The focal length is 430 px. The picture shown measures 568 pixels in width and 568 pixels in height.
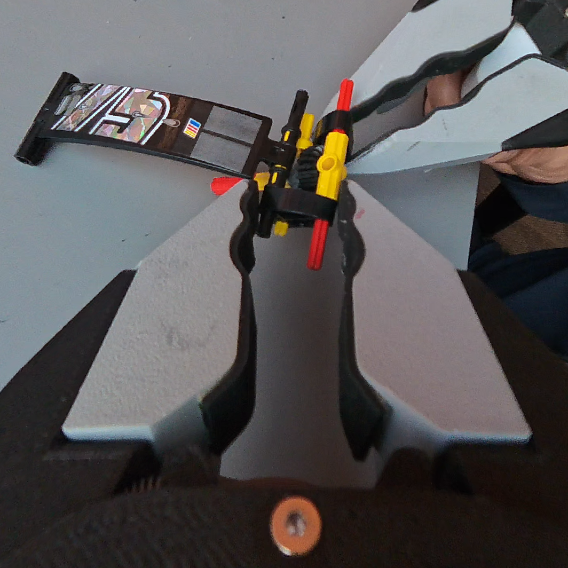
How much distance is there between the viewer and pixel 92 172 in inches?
6.83

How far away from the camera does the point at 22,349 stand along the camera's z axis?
0.488ft

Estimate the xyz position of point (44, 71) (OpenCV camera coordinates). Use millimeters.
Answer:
(-102, -92, 177)

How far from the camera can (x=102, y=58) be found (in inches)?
7.45

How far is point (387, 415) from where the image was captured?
0.232 feet

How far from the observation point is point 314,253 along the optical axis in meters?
0.140

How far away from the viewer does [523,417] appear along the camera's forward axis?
0.067 metres

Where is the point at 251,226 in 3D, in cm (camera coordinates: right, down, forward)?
(-0.9, -1.8, 12.6)

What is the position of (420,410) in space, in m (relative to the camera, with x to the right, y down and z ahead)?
(0.021, 0.019, 0.069)

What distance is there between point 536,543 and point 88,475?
5.6 cm

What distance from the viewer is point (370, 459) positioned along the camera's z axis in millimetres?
188

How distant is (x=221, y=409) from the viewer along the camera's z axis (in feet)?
0.243

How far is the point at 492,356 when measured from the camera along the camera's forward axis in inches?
2.99
